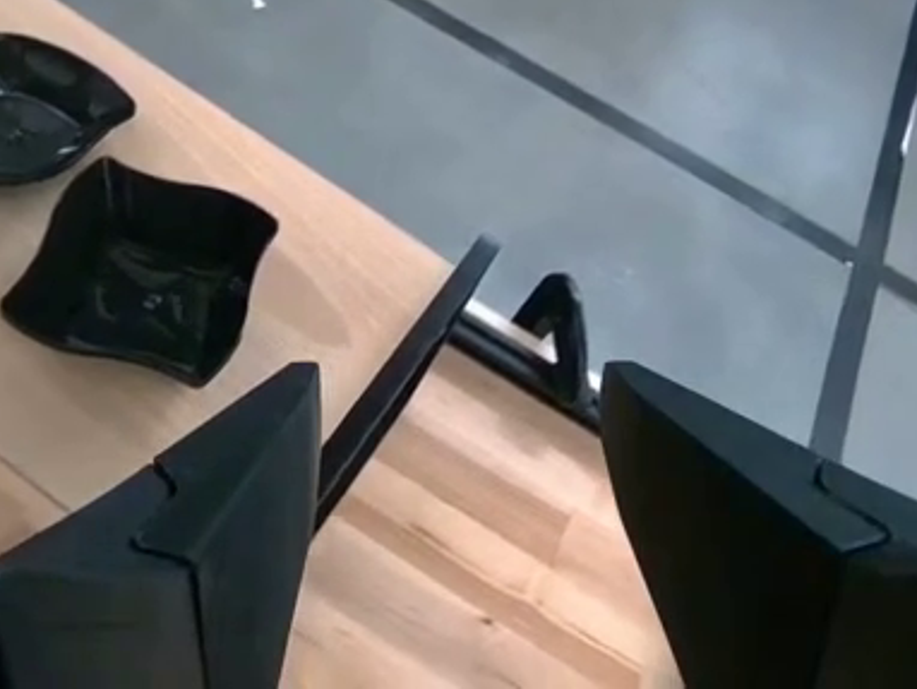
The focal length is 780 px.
Would advancing the gripper 30 cm along its pointing direction carry the fingertips beyond the point level with the glossy black mini plate at 130,294? yes
Which way do you shift the gripper sideways to narrow the gap between it and the glossy black mini plate at 130,294? left
